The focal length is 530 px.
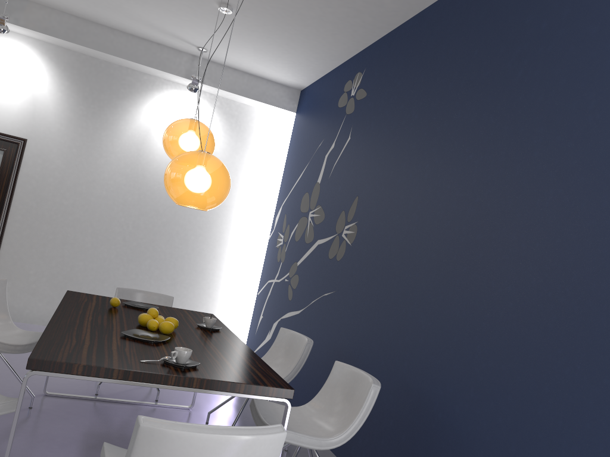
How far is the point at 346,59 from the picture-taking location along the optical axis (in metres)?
5.48

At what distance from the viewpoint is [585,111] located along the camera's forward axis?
8.05ft

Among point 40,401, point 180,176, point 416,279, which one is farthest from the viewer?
point 40,401

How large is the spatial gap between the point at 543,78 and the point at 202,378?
2262mm

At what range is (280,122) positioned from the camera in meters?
7.06

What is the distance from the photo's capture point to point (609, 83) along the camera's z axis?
7.75 feet

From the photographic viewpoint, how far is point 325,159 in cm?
546

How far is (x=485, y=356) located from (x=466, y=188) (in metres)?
1.00

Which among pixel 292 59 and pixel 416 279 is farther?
pixel 292 59

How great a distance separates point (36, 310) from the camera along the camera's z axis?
6082 mm

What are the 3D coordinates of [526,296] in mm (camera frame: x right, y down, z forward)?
(1065, 328, 2542)

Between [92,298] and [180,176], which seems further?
[92,298]

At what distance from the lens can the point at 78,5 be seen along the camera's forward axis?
5.57 m

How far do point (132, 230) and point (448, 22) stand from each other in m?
4.37

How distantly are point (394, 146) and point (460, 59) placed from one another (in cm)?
84

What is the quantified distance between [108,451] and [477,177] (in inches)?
92.8

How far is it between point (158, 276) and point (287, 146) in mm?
2386

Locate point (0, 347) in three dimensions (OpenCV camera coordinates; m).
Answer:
(-1.84, 0.72, 3.19)

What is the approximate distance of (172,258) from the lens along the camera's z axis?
6.60 m

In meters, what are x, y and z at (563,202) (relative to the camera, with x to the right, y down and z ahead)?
(1.20, -0.12, 2.45)

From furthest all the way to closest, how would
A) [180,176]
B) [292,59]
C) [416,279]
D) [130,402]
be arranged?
1. [292,59]
2. [130,402]
3. [416,279]
4. [180,176]

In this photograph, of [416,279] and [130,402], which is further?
[130,402]

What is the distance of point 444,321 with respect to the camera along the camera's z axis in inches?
121
